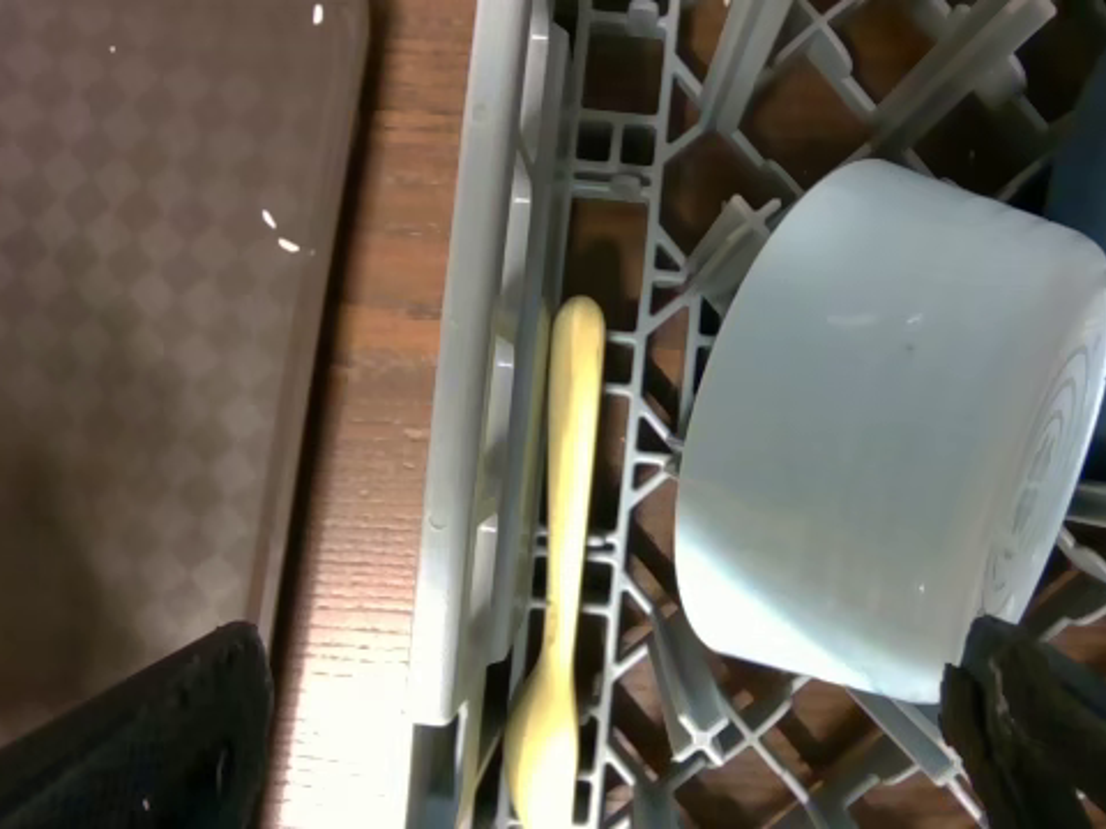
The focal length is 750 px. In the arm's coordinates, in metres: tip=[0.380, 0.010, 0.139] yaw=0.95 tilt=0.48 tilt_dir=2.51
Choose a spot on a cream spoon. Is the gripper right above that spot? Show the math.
Cream spoon: at (558, 530)
Where the gripper would land: (599, 549)
Offset right in the image ≈ -0.012 m
Offset up in the image ≈ 0.006 m
Image right, in the arm's axes = (cos(yaw), sin(yaw)) = (cos(0.95), sin(0.95)) = (0.582, 0.813)
Image up, in the arm's axes = (-sin(yaw), cos(yaw)) = (-0.813, 0.582)
Move = offset right × image right + offset up × image up = -0.012 × (0.582, 0.813) + 0.006 × (-0.813, 0.582) = (-0.012, -0.006) m
New position = tip + move = (0.380, 0.010) + (-0.012, -0.006) = (0.368, 0.004) m
Distance to move = √((-0.012)² + (-0.006)²) = 0.013 m
Lined up (within 0.02 m)? 0.013 < 0.02, so yes
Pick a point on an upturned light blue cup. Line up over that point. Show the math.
Upturned light blue cup: at (908, 461)
Where the gripper would land: (599, 549)
Offset right in the image ≈ 0.050 m
Offset up in the image ≈ 0.028 m
Image right, in the arm's axes = (cos(yaw), sin(yaw)) = (cos(0.95), sin(0.95)) = (0.582, 0.813)
Image up, in the arm's axes = (-sin(yaw), cos(yaw)) = (-0.813, 0.582)
Move = offset right × image right + offset up × image up = 0.050 × (0.582, 0.813) + 0.028 × (-0.813, 0.582) = (0.006, 0.057) m
New position = tip + move = (0.380, 0.010) + (0.006, 0.057) = (0.386, 0.067) m
Distance to move = √(0.006² + 0.057²) = 0.057 m
Lined up before moving (within 0.02 m)? 0.057 ≥ 0.02, so no
